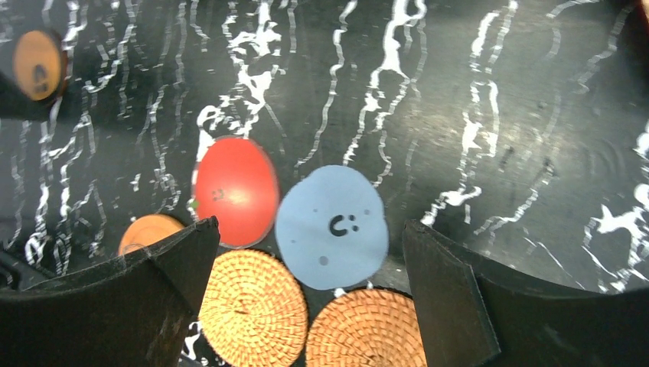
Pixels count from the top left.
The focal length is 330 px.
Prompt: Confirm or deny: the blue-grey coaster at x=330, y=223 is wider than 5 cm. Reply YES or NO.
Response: YES.

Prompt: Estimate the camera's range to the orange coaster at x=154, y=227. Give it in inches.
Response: Roughly 11.2 in.

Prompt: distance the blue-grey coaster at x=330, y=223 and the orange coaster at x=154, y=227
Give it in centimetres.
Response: It's about 16.1 cm.

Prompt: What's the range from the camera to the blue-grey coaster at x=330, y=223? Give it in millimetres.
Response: Roughly 233 mm.

